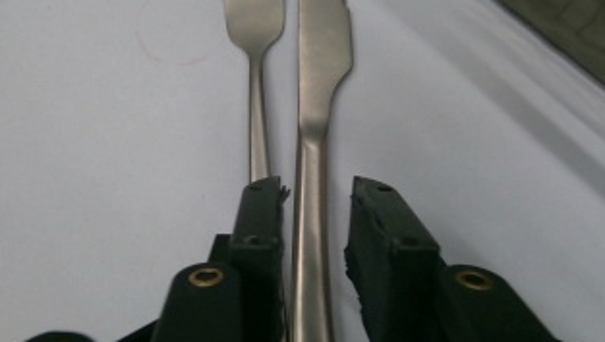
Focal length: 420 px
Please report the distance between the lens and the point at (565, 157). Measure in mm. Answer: 149 mm.
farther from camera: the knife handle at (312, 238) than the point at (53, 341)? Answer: Yes.
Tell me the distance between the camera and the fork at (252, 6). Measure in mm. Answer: 167 mm.
